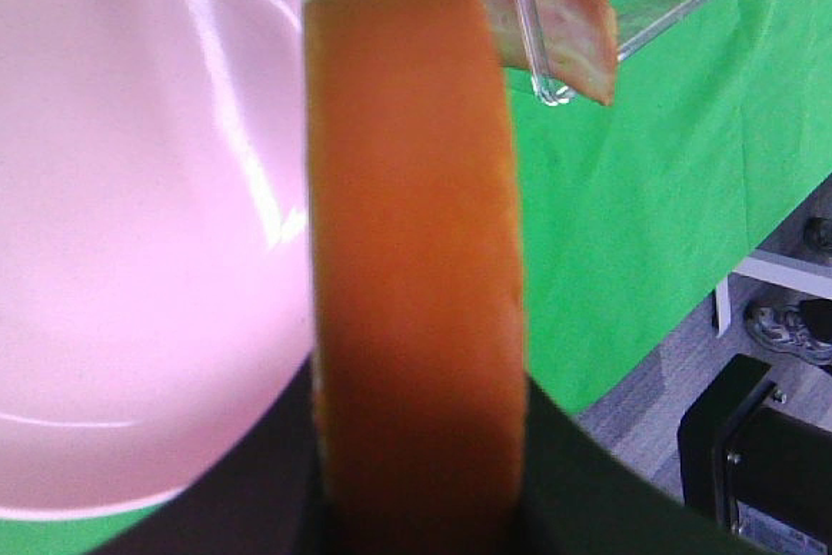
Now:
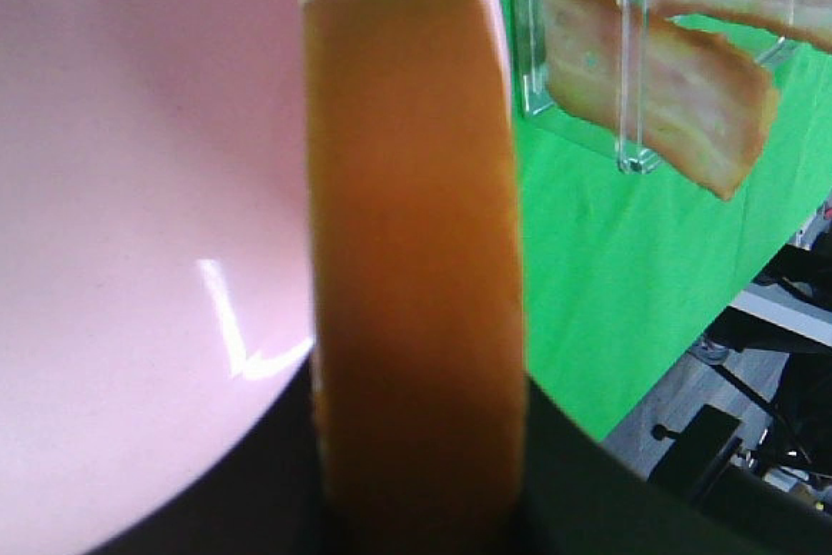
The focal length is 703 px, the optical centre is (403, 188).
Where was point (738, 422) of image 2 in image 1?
[768, 366]
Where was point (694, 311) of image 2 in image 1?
[705, 257]
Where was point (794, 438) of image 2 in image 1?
out of view
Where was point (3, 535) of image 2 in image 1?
[91, 374]
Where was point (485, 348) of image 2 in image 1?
moved
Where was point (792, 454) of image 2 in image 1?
out of view
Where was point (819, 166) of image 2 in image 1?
out of view
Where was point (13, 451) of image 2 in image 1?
[94, 313]
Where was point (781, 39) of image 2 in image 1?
out of view
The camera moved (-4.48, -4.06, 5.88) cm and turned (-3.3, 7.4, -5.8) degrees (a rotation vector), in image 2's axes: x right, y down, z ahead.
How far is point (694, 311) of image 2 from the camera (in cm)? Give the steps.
Match in image 1: (705, 257)
Lens distortion: small
Without the rotation = (705, 257) rotated by (3.3, -7.4, 5.8) degrees = (596, 238)
Shift in x = 596 - 694 = -98 px
Pixels from centre = 596 - 403 = 193 px
Depth = (focal length × move right - pixels from centre × move ahead) / shift = (703 × (-4.48) - 193 × 5.88) / (-98) = (-3149.44 - 1134.84) / (-98) = -4284.28 / (-98) = 43.7 cm
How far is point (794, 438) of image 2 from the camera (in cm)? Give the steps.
Match in image 1: out of view, so can't triangulate
Depth ≈ 222.4 cm
